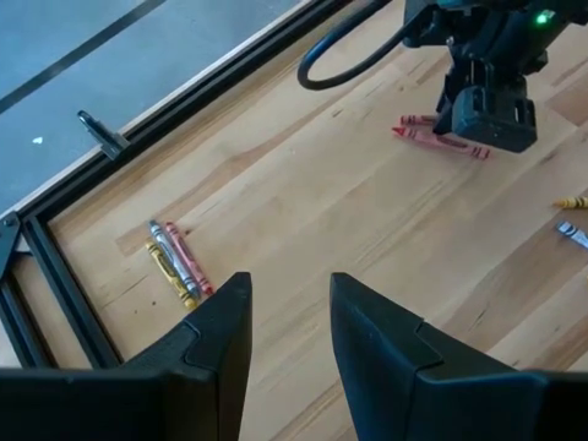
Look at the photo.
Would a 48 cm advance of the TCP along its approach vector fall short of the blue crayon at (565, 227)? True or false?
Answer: false
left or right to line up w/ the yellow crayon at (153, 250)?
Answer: left
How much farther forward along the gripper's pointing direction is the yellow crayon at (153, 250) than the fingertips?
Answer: 26.1 cm
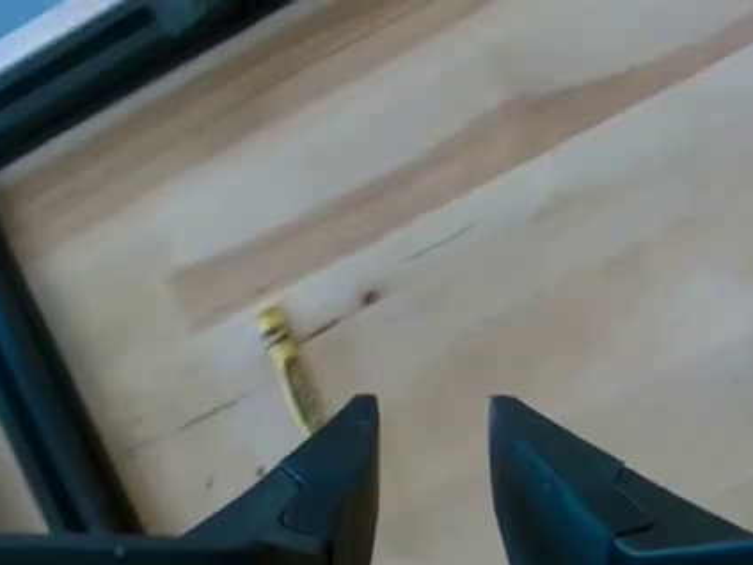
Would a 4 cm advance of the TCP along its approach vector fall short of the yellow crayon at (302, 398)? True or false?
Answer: true
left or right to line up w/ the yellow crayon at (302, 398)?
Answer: left
